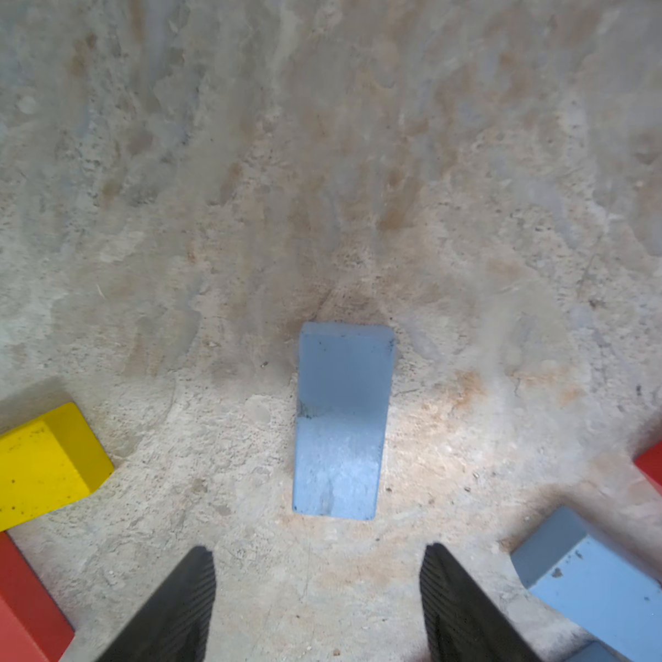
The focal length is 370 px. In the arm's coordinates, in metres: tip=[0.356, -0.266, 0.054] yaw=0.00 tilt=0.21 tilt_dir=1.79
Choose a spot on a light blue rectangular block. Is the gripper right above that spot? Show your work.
Light blue rectangular block: pixel (341, 423)
Spot straight below the gripper: (323, 492)
Offset right in the image ≈ 0.005 m
Offset up in the image ≈ 0.024 m
Image right, in the arm's axes = (cos(yaw), sin(yaw)) = (cos(0.00), sin(0.00)) = (1.000, 0.000)
Image up, in the arm's axes = (-sin(yaw), cos(yaw)) = (0.000, 1.000)
Move = offset right × image right + offset up × image up = 0.005 × (1.000, 0.000) + 0.024 × (0.000, 1.000) = (0.005, 0.024) m
New position = tip + move = (0.356, -0.266) + (0.005, 0.024) = (0.361, -0.242) m
Length of the move = √(0.005² + 0.024²) = 0.025 m
Lined up (within 0.02 m)? 0.025 ≥ 0.02, so no
